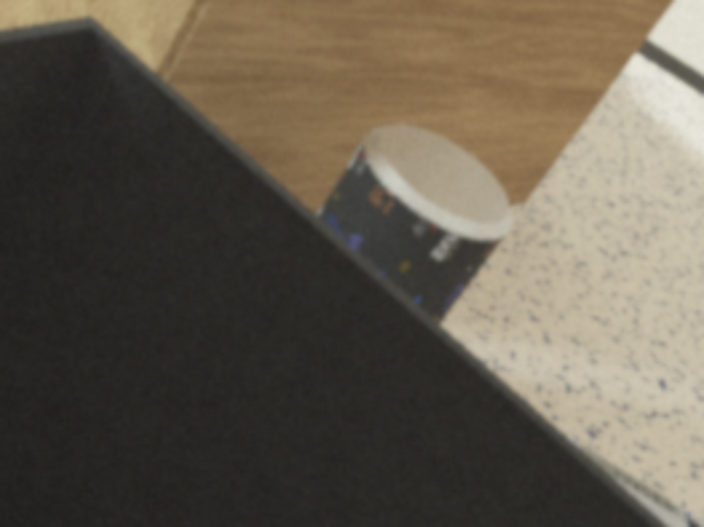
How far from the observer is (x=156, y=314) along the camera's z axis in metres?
0.359

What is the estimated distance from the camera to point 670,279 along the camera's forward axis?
33.32 inches

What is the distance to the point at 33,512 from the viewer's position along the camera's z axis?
404 mm

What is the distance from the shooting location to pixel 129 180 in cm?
35.2

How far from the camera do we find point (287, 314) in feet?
1.107

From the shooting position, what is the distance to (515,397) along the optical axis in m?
0.314
